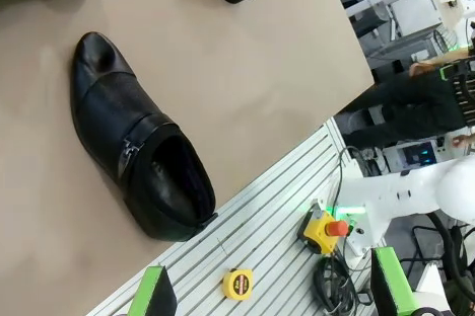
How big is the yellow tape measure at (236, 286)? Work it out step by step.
Real size ≈ 6.1 cm
Edge pixels: (236, 268), (236, 300)
Size in pixels = 300 - 268 = 32 px
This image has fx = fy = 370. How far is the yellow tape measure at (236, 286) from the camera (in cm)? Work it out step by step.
Depth = focal length · real size / size in pixels = 370 · 6.1 / 32 = 70.5 cm
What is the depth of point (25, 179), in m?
0.340
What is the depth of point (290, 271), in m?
0.810
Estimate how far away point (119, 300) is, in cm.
52.6
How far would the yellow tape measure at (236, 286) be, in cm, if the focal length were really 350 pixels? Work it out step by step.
Depth = focal length · real size / size in pixels = 350 · 6.1 / 32 = 66.7 cm
